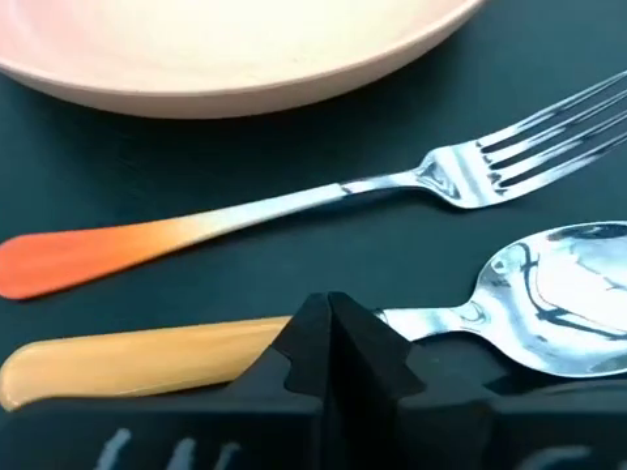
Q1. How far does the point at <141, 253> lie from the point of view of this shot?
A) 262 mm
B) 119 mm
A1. B)

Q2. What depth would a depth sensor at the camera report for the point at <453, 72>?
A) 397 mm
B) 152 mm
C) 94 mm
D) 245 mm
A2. B)

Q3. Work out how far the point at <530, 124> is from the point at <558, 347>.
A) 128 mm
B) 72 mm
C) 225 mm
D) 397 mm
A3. B)

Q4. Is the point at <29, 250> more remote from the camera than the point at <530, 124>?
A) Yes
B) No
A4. B)

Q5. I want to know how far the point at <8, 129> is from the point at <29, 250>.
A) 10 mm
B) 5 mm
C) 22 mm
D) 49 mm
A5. D)

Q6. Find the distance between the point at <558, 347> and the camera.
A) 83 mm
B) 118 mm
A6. B)

